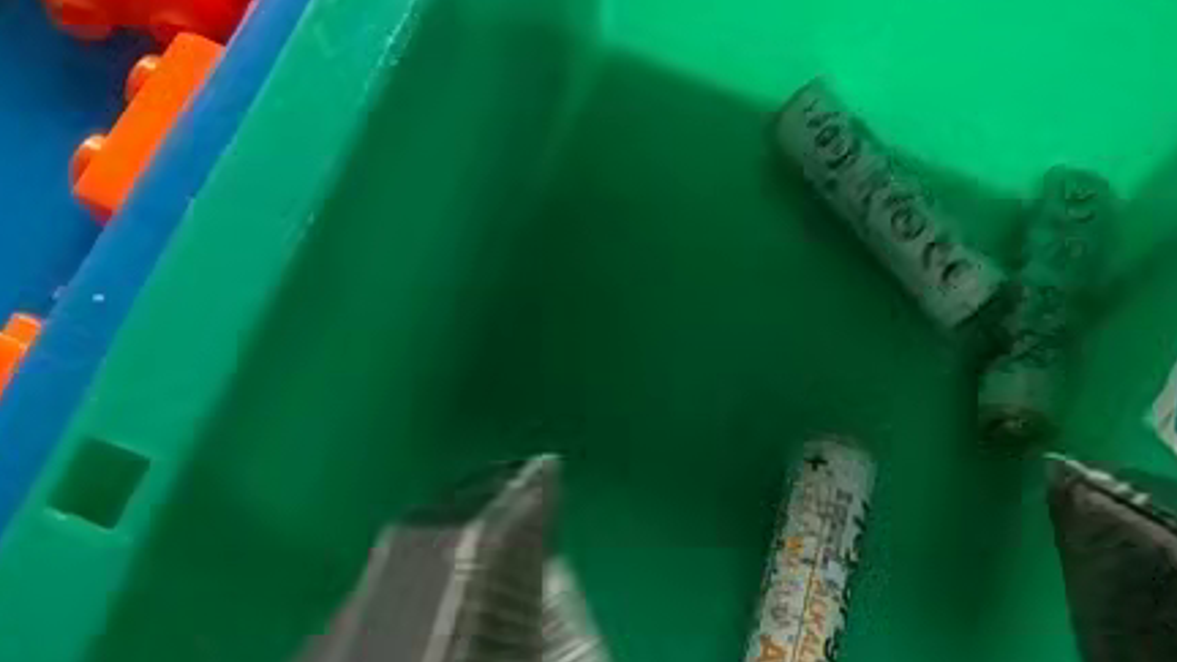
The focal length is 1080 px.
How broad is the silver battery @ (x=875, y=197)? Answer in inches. about 0.6 inches
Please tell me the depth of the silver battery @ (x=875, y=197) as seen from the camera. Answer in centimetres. about 18.8 centimetres
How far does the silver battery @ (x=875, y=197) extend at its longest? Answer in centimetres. about 5.0 centimetres
